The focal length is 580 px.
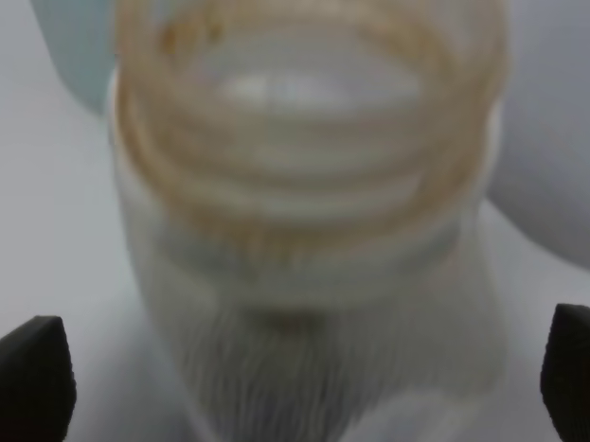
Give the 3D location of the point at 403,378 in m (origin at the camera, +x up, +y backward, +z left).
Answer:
(-0.046, -0.170, -0.032)

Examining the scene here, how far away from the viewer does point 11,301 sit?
0.17 m

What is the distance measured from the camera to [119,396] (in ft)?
0.52

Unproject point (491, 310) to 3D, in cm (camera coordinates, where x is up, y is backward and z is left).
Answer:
(-2.9, -18.8, -6.4)

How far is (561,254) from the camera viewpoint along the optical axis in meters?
0.21

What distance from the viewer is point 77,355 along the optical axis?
16.6cm

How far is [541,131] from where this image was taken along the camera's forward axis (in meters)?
0.25

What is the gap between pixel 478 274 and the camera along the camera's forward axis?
197 mm

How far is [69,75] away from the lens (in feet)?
0.76

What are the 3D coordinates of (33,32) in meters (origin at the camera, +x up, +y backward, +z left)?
(0.084, -0.259, 0.116)

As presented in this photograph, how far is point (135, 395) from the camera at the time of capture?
0.16 m

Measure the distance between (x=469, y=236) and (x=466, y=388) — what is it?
6.0 centimetres

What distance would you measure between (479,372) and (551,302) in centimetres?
4.0

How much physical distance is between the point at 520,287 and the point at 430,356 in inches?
1.75

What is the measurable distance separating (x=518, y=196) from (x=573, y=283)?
40mm

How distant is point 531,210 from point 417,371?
0.281 ft

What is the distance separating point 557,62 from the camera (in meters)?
0.27
